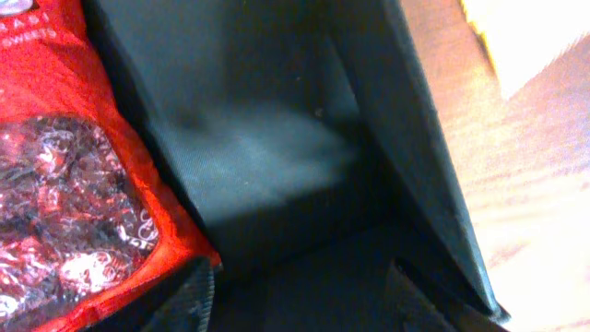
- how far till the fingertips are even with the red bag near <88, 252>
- 25 millimetres
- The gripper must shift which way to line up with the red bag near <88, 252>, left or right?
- left
